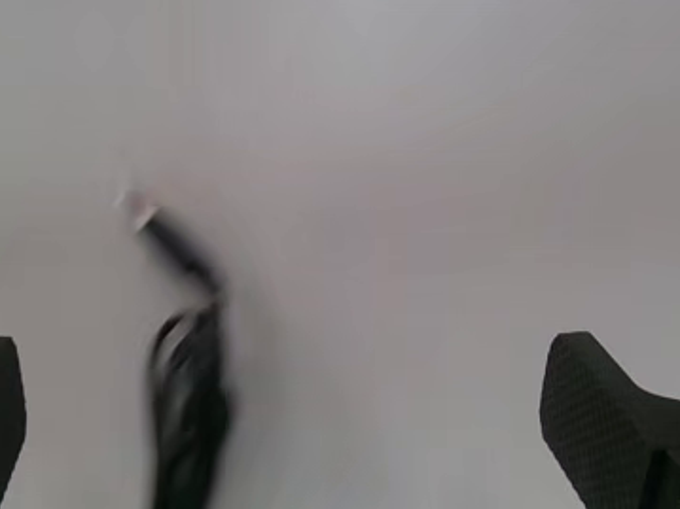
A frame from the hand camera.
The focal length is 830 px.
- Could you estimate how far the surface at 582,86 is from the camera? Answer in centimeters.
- about 25.7 cm
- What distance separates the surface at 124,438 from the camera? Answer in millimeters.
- about 244 mm
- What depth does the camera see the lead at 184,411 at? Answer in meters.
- about 0.240 m
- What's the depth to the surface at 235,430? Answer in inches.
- about 9.7 in
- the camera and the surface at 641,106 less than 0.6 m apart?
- yes
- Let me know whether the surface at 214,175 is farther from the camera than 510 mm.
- no
